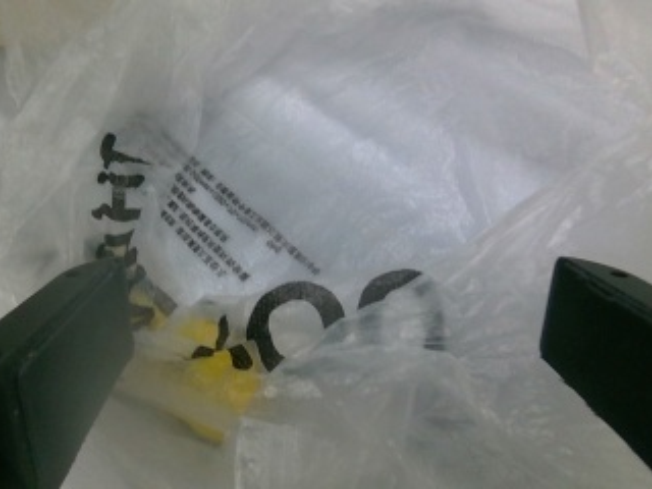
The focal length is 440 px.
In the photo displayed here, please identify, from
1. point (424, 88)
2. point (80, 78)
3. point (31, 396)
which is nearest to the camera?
point (31, 396)

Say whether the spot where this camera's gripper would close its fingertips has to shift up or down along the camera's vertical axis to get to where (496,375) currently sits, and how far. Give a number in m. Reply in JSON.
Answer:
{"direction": "down", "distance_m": 0.032}

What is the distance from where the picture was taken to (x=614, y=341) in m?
0.079

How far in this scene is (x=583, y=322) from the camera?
3.36 inches

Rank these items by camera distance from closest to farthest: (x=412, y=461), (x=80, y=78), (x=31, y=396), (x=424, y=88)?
(x=31, y=396) → (x=412, y=461) → (x=80, y=78) → (x=424, y=88)

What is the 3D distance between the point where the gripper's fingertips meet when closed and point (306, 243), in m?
0.060

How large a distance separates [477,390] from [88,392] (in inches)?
4.08

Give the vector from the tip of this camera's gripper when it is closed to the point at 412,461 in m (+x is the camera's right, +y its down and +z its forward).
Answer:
(0.023, 0.052, 0.009)

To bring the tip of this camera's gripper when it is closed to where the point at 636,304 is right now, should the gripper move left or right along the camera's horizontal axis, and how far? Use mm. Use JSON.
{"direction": "right", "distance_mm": 50}

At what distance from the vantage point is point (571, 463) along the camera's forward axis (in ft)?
0.383

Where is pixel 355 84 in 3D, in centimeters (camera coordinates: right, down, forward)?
(1.3, -7.4, 20.5)

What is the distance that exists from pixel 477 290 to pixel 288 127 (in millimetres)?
106

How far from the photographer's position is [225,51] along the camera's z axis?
214 millimetres

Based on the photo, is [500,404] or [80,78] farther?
[80,78]

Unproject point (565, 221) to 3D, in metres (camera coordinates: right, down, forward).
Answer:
(0.088, -0.009, 0.170)

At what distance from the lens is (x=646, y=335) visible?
0.072 meters

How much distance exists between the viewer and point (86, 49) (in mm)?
168

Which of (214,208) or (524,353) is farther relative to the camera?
(214,208)

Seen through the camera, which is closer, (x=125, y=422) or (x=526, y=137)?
(x=125, y=422)

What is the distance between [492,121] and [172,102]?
0.145 m

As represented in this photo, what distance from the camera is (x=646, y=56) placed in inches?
7.90

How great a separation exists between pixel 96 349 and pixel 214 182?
0.405ft

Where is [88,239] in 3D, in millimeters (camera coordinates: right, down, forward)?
(-91, -2, 163)

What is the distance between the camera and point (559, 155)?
0.182 m

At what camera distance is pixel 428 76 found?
205 mm

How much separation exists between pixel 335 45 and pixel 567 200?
0.415 feet

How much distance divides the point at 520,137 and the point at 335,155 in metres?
0.076
